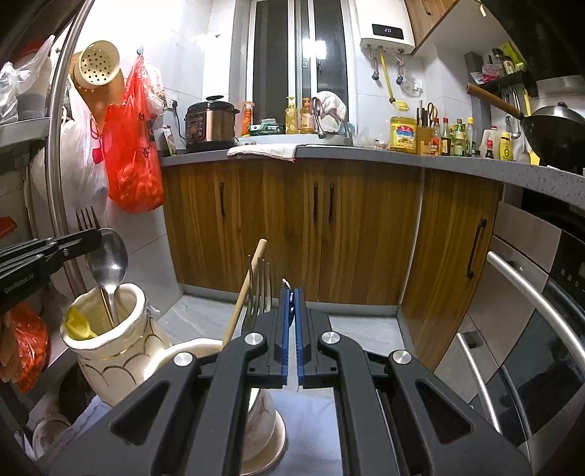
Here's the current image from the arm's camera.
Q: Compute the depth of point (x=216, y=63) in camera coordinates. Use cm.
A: ~107.9cm
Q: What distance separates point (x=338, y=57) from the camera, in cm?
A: ~120.5cm
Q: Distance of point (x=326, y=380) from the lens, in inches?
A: ~2.6in
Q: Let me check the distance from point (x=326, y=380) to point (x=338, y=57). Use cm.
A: ~181.7cm
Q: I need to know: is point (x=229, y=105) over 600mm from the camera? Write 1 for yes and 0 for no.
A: 1
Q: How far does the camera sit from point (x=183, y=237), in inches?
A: ~41.6in
